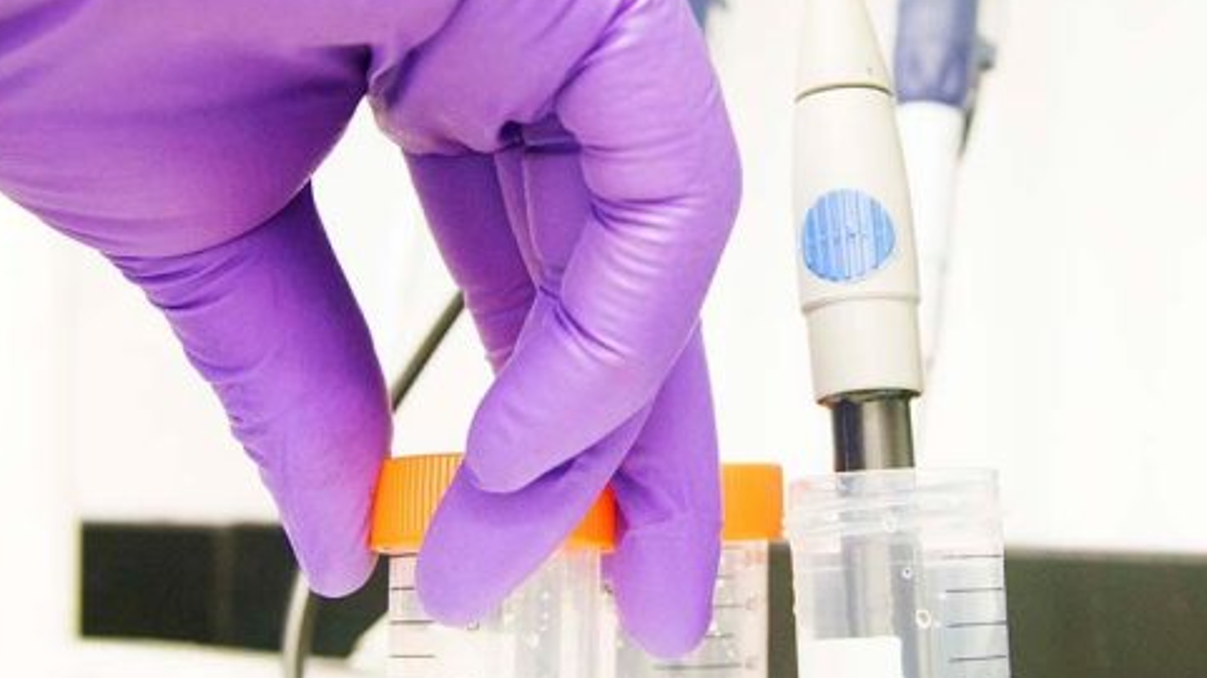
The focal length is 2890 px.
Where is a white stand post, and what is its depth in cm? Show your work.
Location: (13, 435)
Opposite edges: (3, 199), (23, 651)
Span in the image = sqrt((23 - 3)^2 + (651 - 199)^2) = 452 px
Real span: about 10.9 cm
Depth = focal length * real span / span in the image = 2890 * 10.9 / 452 = 69.7 cm
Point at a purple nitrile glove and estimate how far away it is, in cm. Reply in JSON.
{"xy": [465, 48], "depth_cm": 41.1}
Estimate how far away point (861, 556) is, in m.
0.42
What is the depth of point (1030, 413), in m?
0.60
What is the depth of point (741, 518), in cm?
45.1
